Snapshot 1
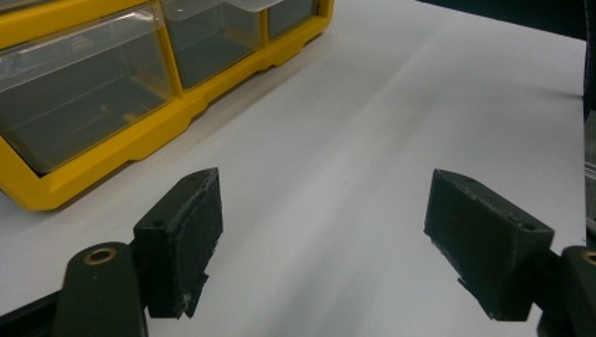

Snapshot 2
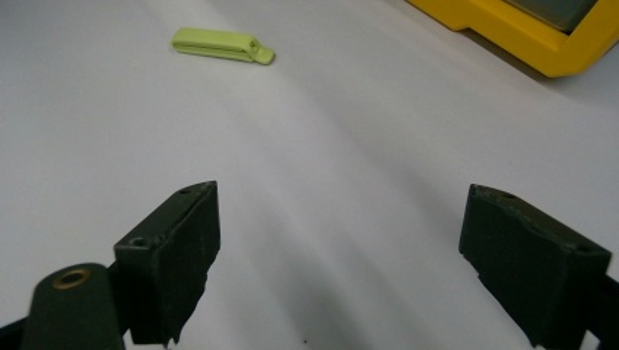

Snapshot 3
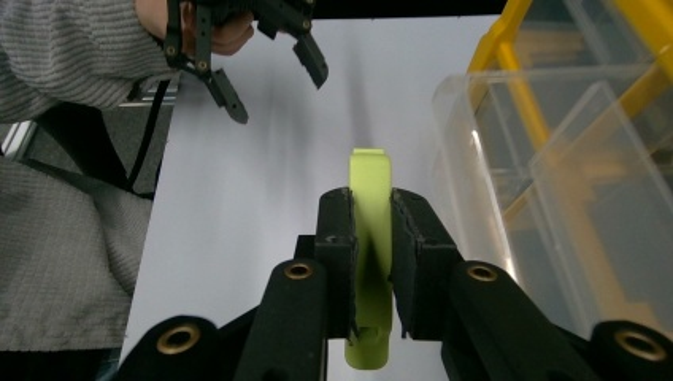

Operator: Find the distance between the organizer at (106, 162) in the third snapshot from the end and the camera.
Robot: 22.8 centimeters.
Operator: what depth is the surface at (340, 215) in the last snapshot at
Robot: 8.5 centimeters.
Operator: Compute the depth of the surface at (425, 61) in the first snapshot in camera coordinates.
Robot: 39.6 centimeters.
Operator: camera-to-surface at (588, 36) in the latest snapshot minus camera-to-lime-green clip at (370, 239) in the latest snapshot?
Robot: 8.6 centimeters.
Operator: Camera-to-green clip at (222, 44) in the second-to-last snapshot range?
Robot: 19.5 centimeters.
